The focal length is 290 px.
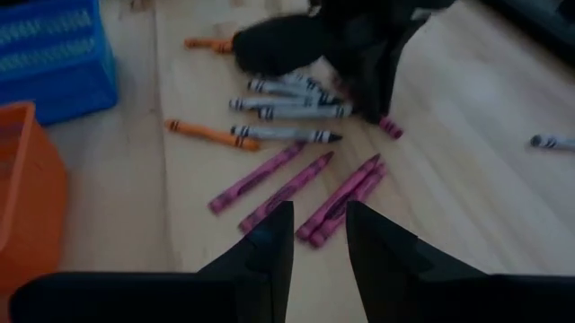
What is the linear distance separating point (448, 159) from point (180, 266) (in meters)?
0.211

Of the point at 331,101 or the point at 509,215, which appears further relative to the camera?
the point at 331,101

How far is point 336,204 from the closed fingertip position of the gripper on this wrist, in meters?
0.096

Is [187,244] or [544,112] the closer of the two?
[187,244]

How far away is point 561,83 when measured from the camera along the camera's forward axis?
274 mm

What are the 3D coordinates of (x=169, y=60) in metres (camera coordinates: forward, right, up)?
(0.310, -0.129, 0.109)

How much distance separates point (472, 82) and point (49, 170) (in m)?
0.357

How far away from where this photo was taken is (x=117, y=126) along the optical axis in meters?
0.258

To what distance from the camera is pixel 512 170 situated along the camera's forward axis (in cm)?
22.1

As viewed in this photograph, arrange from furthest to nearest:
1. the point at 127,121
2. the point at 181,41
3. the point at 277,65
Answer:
the point at 181,41
the point at 127,121
the point at 277,65

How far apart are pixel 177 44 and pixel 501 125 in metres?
0.333

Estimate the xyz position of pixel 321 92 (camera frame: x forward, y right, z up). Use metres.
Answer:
(0.267, 0.028, 0.064)

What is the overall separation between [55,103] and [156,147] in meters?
0.095

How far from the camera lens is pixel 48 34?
28.7cm

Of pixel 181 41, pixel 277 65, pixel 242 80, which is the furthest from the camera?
pixel 181 41

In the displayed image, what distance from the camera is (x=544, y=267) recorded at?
0.180 m

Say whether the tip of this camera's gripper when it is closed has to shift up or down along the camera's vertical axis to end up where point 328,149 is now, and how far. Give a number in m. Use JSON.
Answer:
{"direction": "up", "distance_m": 0.029}

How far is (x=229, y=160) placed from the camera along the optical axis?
0.233 meters

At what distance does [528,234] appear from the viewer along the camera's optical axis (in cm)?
19.2

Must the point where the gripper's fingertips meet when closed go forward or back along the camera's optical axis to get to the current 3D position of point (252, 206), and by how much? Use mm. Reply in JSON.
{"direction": "forward", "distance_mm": 100}

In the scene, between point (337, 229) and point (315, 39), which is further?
point (337, 229)

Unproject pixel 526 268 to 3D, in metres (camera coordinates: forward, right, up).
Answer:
(0.180, 0.146, -0.066)

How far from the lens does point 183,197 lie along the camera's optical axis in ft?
0.703

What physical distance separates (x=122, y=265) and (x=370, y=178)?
177 millimetres

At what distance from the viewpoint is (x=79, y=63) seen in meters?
0.222

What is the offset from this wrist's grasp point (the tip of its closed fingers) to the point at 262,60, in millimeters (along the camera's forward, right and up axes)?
(57, -26, 76)

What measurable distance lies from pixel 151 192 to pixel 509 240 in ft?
0.825
